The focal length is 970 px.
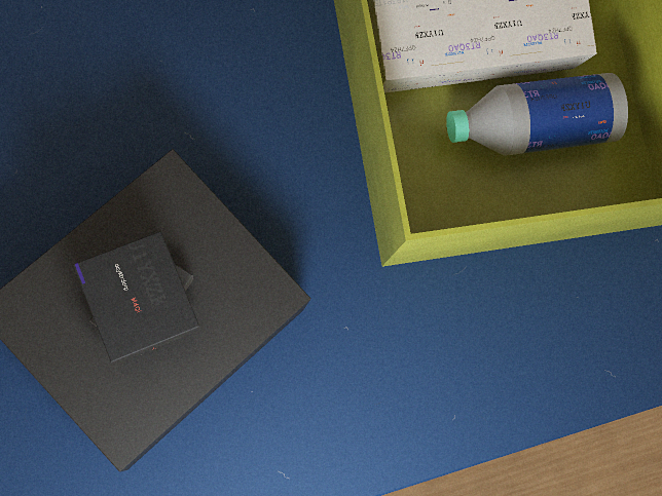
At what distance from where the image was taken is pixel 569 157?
98.0 cm

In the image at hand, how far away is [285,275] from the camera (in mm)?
844

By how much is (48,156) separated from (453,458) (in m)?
0.47

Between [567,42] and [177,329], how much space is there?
0.46m

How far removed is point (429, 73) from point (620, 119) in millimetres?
192

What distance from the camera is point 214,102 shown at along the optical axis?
37.40 inches

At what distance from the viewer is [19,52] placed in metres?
0.94

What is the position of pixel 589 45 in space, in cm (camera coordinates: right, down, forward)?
(24.7, -19.4, 92.2)

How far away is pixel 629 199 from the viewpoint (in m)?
0.98

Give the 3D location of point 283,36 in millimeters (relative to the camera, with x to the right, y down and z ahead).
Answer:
(-48, -211, 972)

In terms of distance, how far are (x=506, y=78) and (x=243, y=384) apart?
407 mm

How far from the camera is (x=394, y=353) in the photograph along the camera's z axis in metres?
0.92

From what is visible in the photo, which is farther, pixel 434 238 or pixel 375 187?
pixel 375 187

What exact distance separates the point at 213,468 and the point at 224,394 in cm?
6.7

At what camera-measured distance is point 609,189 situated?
97.8 centimetres

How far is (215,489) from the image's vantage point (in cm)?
87.7

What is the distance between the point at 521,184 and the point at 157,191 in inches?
14.25

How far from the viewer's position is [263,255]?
0.85 meters

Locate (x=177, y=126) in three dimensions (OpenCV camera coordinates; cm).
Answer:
(-14.8, -11.7, 94.1)

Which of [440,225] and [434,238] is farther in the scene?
[440,225]
